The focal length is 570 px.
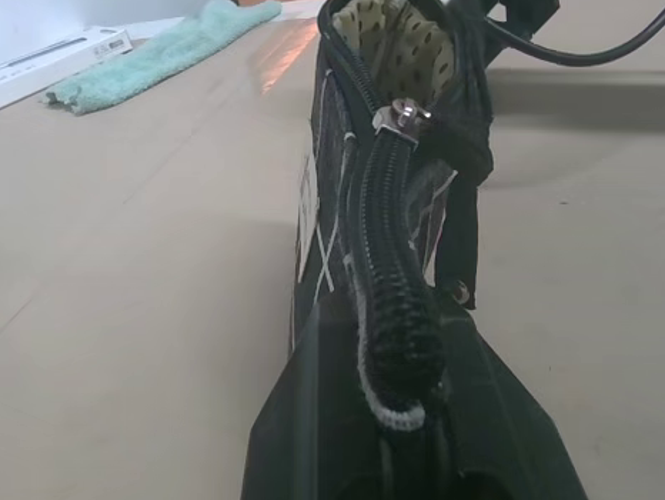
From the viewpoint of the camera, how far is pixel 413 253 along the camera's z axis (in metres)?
0.074

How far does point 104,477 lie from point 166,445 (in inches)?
0.93

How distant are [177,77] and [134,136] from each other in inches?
5.15

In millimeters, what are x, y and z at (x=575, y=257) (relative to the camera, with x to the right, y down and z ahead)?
(103, 3, 237)

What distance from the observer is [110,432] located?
21.2cm

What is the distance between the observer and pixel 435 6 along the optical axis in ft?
0.449

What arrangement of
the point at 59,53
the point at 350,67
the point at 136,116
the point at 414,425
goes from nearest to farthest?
the point at 414,425, the point at 350,67, the point at 136,116, the point at 59,53

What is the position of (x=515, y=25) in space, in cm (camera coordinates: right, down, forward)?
(10.6, -13.0, 32.8)

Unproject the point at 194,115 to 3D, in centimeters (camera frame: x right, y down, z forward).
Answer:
(-11.5, -11.2, 46.8)

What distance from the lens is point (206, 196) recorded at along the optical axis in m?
0.349

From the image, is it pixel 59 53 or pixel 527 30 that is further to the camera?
pixel 59 53

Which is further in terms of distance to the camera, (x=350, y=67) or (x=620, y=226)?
(x=620, y=226)

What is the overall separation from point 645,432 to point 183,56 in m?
0.550

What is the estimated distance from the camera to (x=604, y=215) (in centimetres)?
25.7

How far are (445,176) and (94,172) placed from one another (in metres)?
0.370

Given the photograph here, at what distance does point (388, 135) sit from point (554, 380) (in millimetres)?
137

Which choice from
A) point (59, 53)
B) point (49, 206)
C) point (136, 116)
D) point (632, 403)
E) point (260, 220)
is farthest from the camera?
point (59, 53)

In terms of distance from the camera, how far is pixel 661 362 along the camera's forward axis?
0.189 m

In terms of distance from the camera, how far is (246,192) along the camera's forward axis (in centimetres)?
34.3

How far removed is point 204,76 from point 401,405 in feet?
1.748

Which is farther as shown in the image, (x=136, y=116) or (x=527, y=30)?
(x=136, y=116)

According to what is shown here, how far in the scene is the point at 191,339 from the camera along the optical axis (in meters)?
0.245

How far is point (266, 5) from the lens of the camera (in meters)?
0.690
